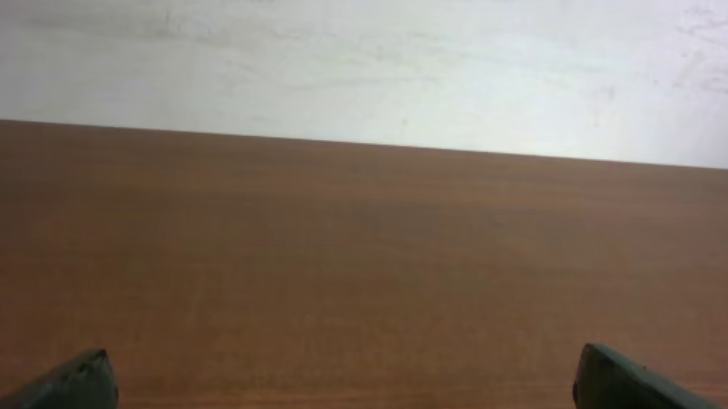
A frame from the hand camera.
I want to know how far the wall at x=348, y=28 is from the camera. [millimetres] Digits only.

559

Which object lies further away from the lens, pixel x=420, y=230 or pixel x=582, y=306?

pixel x=420, y=230

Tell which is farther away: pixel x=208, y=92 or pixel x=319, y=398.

pixel x=208, y=92

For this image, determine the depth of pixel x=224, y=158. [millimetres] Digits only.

552

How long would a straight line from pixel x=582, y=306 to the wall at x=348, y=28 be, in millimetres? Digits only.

389

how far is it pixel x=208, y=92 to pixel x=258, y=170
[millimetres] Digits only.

131

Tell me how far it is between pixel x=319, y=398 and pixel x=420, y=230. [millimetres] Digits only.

220

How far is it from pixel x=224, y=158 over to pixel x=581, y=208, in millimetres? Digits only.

416

